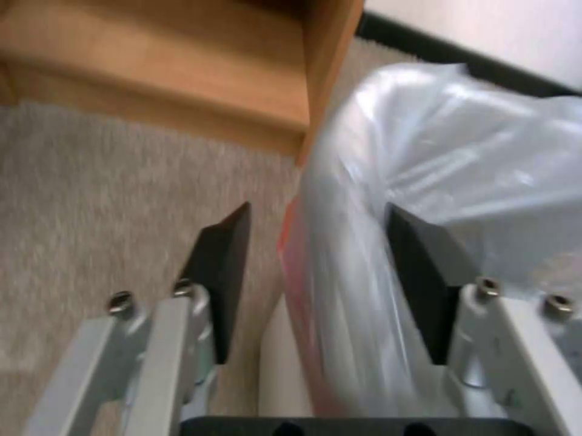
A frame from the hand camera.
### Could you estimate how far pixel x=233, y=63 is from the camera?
About 39.0 cm.

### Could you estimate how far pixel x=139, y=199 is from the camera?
About 35.0 cm.

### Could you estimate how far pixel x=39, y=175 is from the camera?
About 32.8 cm.

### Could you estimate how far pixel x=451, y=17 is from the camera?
About 62.2 cm.

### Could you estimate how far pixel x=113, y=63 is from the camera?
About 33.5 cm.

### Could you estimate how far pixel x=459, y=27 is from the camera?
About 63.7 cm.

